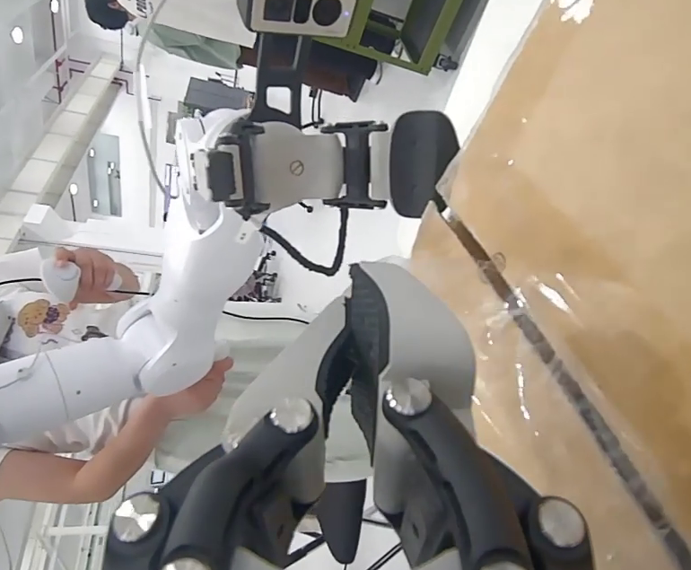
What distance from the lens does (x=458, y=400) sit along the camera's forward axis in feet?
0.309

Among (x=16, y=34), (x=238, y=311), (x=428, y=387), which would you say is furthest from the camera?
(x=16, y=34)

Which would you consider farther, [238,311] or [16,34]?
[16,34]

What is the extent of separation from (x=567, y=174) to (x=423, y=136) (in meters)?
0.105

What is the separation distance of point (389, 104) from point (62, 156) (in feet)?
13.994

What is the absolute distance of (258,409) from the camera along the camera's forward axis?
8.8 cm

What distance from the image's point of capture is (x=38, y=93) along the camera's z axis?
4943 millimetres

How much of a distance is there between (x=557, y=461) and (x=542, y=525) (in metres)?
0.086

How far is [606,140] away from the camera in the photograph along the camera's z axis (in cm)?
13.2

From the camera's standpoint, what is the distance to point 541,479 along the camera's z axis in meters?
0.143

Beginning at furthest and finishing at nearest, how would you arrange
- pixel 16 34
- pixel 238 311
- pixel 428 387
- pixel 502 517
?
pixel 16 34 → pixel 238 311 → pixel 428 387 → pixel 502 517

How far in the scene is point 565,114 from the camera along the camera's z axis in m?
0.150

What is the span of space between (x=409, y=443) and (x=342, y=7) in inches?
10.00

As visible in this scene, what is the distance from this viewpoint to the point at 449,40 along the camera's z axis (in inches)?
64.29

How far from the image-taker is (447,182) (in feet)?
0.729

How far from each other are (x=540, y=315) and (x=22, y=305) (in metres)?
0.769

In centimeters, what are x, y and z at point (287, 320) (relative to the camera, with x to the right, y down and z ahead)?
(-12.1, 7.3, 85.4)

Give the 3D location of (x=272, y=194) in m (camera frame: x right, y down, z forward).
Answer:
(-0.044, -0.051, 0.249)

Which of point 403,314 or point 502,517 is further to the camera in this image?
point 403,314

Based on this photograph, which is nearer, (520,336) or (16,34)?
(520,336)

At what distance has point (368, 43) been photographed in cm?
167.6

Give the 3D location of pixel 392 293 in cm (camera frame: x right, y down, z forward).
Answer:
(1.1, 0.2, 10.7)

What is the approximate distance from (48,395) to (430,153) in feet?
1.516
